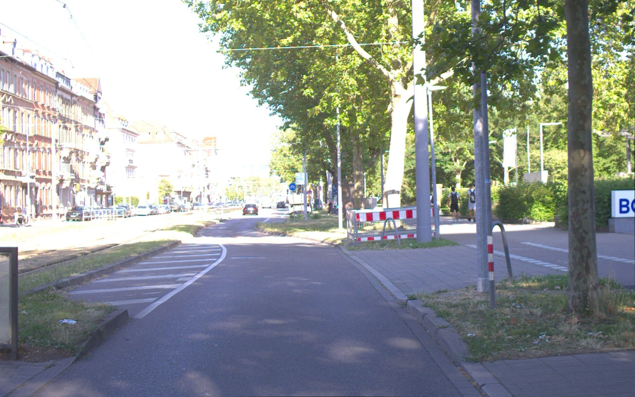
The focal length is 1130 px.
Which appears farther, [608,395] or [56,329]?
[56,329]

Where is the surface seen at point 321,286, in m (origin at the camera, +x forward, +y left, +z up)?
(18.11, -0.10, -1.46)

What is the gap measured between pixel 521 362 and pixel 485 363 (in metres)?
0.30

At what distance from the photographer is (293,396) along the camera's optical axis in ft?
26.8

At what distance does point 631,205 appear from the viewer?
33.8 meters

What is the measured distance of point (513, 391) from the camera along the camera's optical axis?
27.4ft

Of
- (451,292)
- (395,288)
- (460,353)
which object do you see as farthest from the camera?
(395,288)

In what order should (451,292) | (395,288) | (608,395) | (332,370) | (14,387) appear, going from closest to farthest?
(608,395) < (14,387) < (332,370) < (451,292) < (395,288)

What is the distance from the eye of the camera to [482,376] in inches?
353

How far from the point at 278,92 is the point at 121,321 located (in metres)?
49.8

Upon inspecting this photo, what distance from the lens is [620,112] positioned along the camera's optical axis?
139ft

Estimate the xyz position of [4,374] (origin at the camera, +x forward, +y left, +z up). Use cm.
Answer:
(893, 245, -140)

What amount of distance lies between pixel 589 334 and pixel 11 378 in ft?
17.2

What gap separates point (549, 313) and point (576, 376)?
3.36 m

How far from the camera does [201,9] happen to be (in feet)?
124

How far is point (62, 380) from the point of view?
8.81 meters

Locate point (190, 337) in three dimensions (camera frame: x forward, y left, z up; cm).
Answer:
(1124, 124, -141)

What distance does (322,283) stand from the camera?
19069 mm

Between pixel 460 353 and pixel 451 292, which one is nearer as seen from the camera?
pixel 460 353

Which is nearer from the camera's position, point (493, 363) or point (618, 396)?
point (618, 396)

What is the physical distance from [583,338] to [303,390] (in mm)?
3083

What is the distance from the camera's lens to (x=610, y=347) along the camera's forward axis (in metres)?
9.84

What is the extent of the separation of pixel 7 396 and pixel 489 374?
12.1 ft
